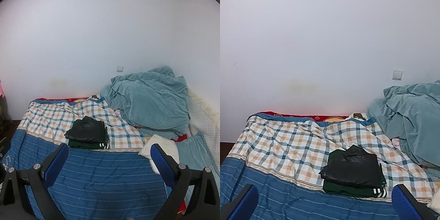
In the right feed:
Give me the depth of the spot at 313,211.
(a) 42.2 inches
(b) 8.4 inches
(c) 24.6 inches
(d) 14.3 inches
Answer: (c) 24.6 inches
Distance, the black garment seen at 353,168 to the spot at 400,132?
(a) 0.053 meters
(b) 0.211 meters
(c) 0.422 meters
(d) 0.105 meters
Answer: (c) 0.422 meters
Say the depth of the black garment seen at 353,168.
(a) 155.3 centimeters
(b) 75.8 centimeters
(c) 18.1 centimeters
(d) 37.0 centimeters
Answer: (b) 75.8 centimeters
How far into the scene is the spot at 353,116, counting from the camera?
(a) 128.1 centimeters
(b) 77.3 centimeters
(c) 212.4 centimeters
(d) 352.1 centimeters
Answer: (a) 128.1 centimeters
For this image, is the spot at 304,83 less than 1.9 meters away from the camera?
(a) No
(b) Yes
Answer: (b) Yes
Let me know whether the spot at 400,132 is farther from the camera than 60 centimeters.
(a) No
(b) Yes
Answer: (b) Yes
